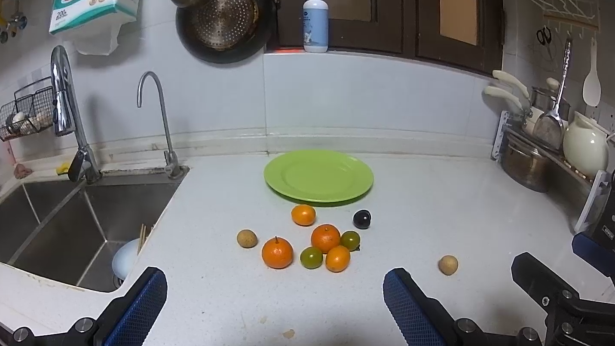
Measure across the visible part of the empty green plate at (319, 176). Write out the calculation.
True size ~ 21.6 cm
Edge pixels: (263, 177), (373, 177)
Size in the image = 373 - 263 = 110 px
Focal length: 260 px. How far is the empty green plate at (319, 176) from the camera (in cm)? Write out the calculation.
Distance = focal length * true size / size in the image = 260 * 21.6 / 110 = 51.1 cm
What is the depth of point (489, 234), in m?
0.352
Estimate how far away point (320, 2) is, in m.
0.476
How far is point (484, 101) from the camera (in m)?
0.552
